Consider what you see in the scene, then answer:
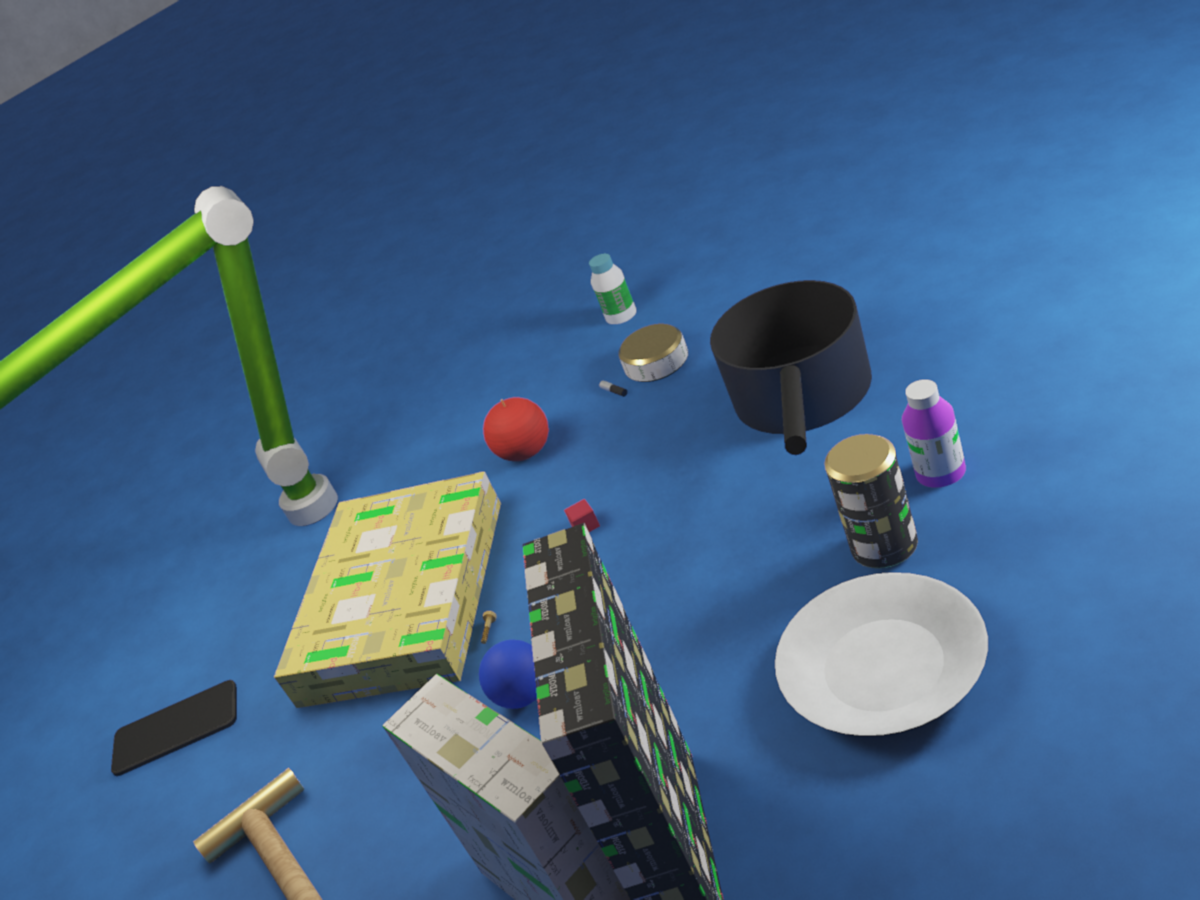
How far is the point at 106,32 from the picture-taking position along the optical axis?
4.226m

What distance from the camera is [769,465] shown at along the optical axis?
1.429m

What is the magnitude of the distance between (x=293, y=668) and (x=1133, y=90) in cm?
135.8

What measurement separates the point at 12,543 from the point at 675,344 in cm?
101.2

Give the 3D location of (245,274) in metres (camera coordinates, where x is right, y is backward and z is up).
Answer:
(-0.406, -1.480, 0.201)

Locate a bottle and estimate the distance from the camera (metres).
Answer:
(932, 436), 1.271 metres

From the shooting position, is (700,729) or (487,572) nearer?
(700,729)

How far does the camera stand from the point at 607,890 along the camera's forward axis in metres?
0.983

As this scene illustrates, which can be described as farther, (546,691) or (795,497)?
(795,497)

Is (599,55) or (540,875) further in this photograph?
(599,55)

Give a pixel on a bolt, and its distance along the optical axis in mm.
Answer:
(488, 619), 1372 mm

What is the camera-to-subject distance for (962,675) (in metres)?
1.102

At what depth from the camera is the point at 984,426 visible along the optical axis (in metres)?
1.359

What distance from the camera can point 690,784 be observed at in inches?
42.29

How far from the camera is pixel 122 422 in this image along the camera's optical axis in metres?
2.048

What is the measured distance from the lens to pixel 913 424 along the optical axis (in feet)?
4.181

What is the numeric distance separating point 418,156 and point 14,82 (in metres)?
2.244

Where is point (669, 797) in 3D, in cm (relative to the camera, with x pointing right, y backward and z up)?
(5.0, -93.5, -25.2)

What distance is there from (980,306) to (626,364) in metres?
0.434
